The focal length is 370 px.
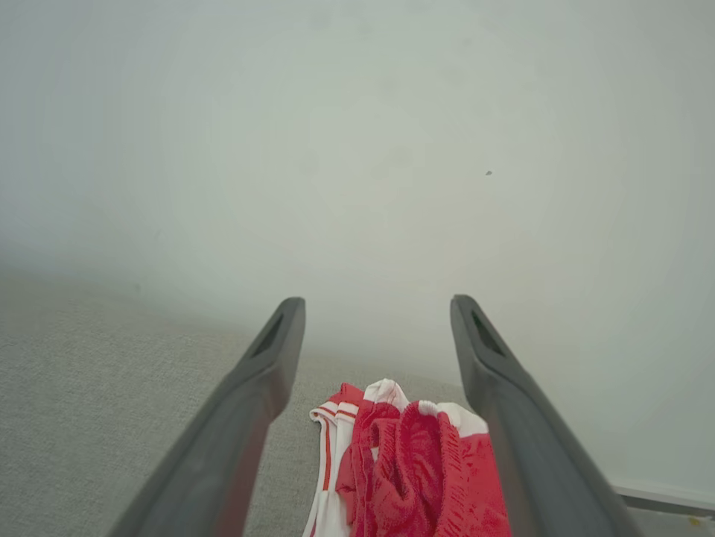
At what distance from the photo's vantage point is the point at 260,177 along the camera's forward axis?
457 millimetres

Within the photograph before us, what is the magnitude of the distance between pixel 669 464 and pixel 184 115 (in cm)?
96.5

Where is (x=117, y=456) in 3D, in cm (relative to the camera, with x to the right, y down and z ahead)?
(-15.1, 11.8, 22.7)

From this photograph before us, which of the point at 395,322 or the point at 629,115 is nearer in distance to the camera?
the point at 629,115

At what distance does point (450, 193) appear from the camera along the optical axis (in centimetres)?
43.9

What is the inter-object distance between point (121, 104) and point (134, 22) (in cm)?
8.6

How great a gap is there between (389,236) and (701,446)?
2.298ft

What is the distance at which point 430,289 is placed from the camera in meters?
0.493

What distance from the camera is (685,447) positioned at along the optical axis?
569mm

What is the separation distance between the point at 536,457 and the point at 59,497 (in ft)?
0.853

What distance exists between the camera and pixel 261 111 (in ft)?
1.399

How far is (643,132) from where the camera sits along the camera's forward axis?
0.387 m

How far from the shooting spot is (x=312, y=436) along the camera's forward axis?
278 millimetres

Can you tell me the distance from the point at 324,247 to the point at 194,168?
17.9cm

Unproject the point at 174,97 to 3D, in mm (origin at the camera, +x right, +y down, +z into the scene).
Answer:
(-203, -190, 431)

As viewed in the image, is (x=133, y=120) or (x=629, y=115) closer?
(x=629, y=115)

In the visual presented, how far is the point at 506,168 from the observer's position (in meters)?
0.420

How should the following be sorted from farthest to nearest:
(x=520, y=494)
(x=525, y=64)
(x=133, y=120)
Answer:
(x=133, y=120) > (x=525, y=64) > (x=520, y=494)

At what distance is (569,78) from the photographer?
377 millimetres

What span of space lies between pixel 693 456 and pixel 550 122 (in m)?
0.683

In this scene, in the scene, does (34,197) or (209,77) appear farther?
(34,197)

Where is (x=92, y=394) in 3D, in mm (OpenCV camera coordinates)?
(-189, 90, 262)

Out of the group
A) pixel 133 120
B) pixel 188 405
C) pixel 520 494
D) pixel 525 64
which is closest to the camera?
pixel 520 494
